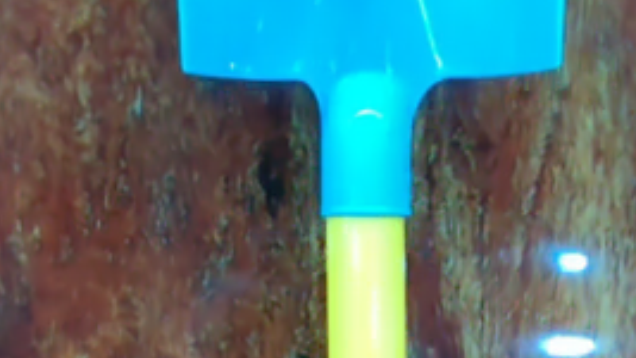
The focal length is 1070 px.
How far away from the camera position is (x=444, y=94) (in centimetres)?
31.9

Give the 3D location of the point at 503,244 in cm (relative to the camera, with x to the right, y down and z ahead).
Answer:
(5.5, 1.9, 31.6)

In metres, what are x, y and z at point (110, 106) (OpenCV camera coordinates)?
(-0.059, -0.020, 0.314)

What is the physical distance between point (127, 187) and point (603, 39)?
147mm

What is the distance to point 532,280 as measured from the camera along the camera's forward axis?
12.44 inches

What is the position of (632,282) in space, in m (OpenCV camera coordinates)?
(0.094, 0.031, 0.317)

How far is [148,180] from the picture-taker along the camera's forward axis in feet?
1.028

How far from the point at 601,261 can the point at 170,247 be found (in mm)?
128

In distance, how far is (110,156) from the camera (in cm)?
31.3

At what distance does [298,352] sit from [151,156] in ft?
0.232

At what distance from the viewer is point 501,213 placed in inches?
12.49

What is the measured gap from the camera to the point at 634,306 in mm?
317

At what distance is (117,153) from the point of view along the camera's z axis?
31.3 centimetres

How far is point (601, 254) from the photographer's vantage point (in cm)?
31.7

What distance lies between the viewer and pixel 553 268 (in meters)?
0.317

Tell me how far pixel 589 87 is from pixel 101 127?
0.143 m

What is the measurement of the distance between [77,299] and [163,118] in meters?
0.057
